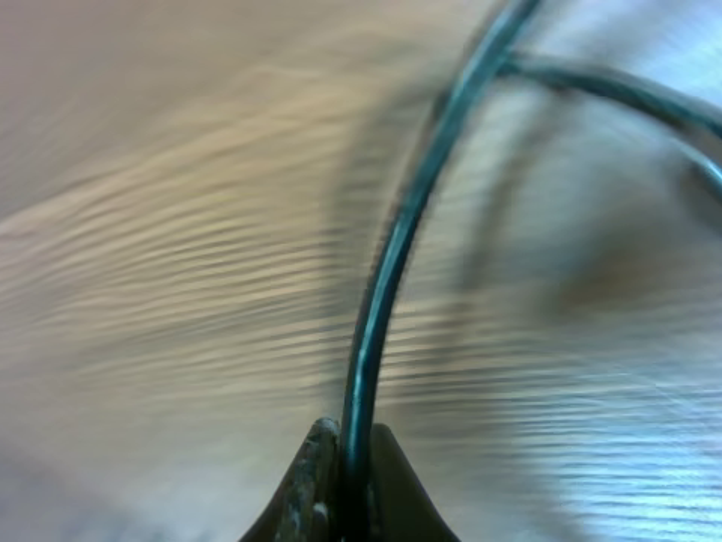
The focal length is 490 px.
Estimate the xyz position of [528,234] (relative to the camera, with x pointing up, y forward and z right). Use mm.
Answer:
(10, 136, 47)

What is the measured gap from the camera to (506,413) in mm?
146

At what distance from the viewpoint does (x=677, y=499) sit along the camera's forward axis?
128 mm

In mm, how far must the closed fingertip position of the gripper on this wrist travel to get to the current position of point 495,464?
73

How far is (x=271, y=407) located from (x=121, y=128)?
133 millimetres

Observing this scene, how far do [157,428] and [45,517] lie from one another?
0.126m

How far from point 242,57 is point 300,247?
0.071 m

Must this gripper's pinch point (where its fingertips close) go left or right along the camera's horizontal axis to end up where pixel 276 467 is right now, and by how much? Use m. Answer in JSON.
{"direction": "left", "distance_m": 0.034}

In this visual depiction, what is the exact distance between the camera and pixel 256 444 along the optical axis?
0.640 ft

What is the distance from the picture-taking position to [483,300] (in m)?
0.145

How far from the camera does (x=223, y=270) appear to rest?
0.190m

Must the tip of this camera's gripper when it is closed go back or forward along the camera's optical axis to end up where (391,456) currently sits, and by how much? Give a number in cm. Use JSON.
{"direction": "back", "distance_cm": 1.8}

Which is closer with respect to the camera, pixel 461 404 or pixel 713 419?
pixel 713 419

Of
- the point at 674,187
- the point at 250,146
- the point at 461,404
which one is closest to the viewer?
the point at 674,187

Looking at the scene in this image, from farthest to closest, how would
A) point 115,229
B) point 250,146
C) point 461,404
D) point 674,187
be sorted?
point 115,229 > point 250,146 > point 461,404 > point 674,187

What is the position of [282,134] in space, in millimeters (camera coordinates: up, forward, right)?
(47, 169, -27)

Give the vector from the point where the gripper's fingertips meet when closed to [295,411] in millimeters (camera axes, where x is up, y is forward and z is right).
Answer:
(-18, 89, -25)

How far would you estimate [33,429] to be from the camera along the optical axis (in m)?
0.272

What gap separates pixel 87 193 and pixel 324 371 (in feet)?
0.462

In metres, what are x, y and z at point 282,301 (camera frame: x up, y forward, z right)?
(-0.011, 0.180, -0.029)

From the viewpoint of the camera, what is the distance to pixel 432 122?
0.473ft

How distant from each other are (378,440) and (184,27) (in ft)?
0.563

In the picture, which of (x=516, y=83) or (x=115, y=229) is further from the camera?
(x=115, y=229)

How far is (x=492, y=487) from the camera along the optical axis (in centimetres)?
15.2

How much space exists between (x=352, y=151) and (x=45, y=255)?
0.180 m

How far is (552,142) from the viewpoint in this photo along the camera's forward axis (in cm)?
13.0

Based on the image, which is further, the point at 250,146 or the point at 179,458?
the point at 179,458
